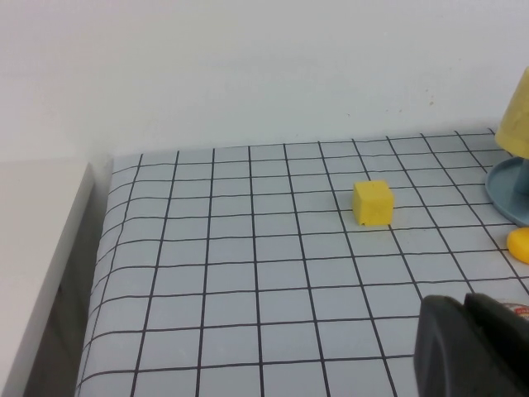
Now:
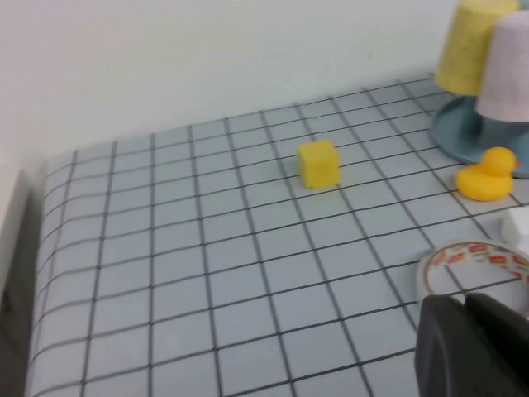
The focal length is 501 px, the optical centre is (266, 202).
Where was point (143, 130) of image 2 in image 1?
[207, 143]
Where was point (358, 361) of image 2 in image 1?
[395, 396]
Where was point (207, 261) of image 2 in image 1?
[258, 279]
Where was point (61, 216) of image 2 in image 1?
[125, 213]
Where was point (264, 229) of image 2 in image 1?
[313, 257]
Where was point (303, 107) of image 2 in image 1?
[360, 144]
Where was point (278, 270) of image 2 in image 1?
[324, 298]
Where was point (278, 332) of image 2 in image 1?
[321, 358]
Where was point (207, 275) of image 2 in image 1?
[256, 292]
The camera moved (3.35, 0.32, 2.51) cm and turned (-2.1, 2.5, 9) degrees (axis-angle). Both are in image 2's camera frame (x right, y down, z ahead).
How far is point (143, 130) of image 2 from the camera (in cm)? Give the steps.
In image 1: (207, 143)
Lens distortion: small
Without the rotation = (207, 143) rotated by (2.1, -2.5, -9) degrees = (174, 136)
Parallax in x = 174 - 143 = 31 px
Pixels from centre = 174 - 266 = -92 px
Depth = (focal length * move right - pixels from centre * move ahead) / parallax = (501 * 3.35 - (-92) * 2.51) / 31 = (1678.35 - (-230.92)) / 31 = 1909.27 / 31 = 61.6 cm
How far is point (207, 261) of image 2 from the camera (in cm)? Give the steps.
In image 1: (258, 279)
Lens distortion: small
Without the rotation = (258, 279) rotated by (2.1, -2.5, -9) degrees = (247, 262)
Parallax in x = 247 - 207 = 40 px
Pixels from centre = 247 - 266 = -19 px
Depth = (focal length * move right - pixels from centre * move ahead) / parallax = (501 * 3.35 - (-19) * 2.51) / 40 = (1678.35 - (-47.69)) / 40 = 1726.04 / 40 = 43.2 cm
